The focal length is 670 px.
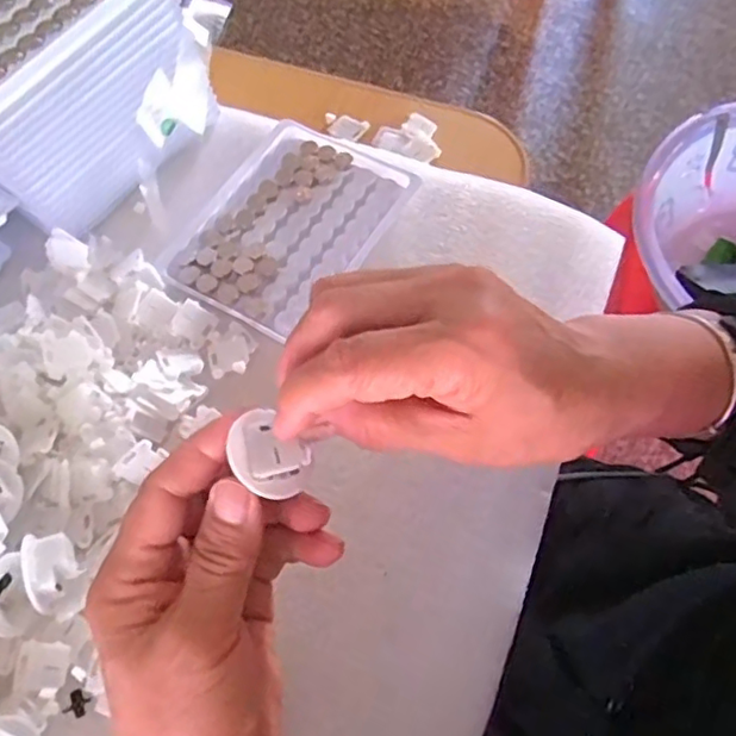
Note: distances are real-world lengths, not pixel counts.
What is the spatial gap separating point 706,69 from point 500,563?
1.517m

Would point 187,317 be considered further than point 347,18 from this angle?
No

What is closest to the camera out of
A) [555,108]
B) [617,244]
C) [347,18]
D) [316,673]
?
[316,673]

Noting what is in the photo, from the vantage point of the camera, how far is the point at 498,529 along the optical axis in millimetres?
307

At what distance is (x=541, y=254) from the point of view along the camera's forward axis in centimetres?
37.5

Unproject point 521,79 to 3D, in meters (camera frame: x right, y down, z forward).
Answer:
(0.330, -0.624, 1.445)

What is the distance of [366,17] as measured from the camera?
154.4 centimetres

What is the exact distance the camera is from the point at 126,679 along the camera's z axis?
8.42 inches

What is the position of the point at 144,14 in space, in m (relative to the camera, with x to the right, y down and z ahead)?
(-0.113, -0.179, 0.339)

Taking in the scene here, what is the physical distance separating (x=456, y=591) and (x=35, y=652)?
17.9cm

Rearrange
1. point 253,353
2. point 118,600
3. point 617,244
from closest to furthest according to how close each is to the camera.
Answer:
1. point 118,600
2. point 253,353
3. point 617,244

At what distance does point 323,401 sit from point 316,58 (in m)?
1.464

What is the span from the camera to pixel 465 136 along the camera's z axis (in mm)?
431

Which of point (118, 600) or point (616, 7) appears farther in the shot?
point (616, 7)

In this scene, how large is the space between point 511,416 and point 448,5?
1606mm

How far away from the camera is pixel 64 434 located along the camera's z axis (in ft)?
1.035

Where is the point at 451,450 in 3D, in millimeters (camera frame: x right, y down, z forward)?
(28, 28, 223)

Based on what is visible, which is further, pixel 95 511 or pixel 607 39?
pixel 607 39

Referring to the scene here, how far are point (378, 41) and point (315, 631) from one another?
147.3 centimetres

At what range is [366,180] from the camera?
38.8 centimetres

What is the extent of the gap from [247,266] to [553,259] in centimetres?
17.0

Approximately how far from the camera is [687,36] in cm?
148.6

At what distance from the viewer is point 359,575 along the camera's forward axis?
294 mm
